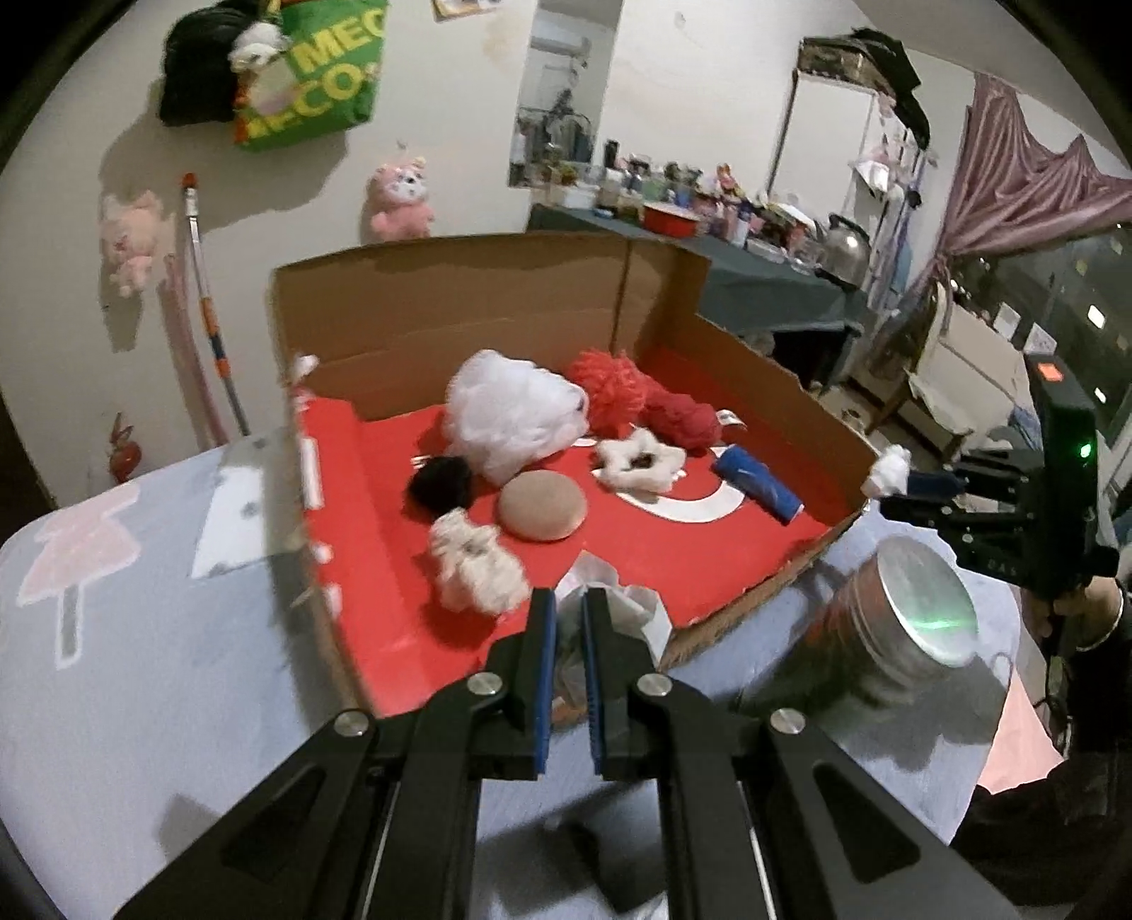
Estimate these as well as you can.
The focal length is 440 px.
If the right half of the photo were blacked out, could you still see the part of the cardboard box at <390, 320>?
yes

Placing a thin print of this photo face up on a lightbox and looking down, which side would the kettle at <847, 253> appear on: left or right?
right

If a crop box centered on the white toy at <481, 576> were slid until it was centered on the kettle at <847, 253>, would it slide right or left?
right

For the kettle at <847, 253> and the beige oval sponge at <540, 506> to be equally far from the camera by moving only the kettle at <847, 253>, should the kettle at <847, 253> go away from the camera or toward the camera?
toward the camera

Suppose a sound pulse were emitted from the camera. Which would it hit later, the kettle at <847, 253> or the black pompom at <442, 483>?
the kettle

